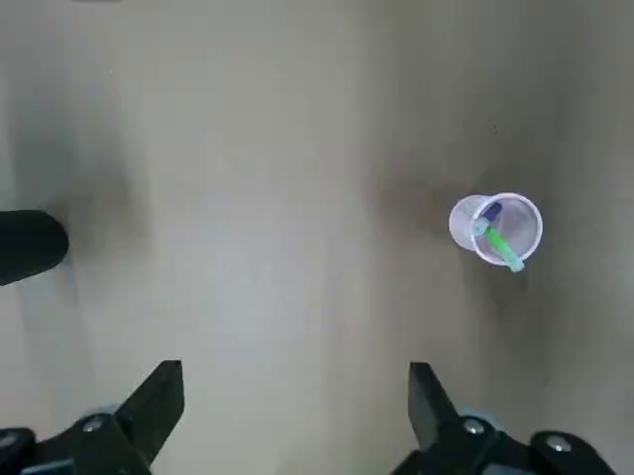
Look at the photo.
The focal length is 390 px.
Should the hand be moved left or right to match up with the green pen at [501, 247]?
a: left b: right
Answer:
b: right
